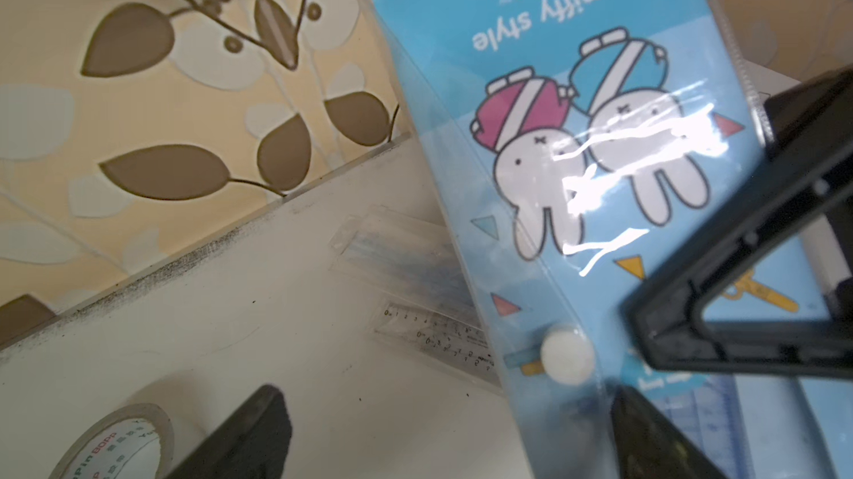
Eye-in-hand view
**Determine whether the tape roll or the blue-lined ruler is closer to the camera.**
the blue-lined ruler

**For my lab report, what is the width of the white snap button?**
0.014m

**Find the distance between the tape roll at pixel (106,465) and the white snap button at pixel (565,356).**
0.400m

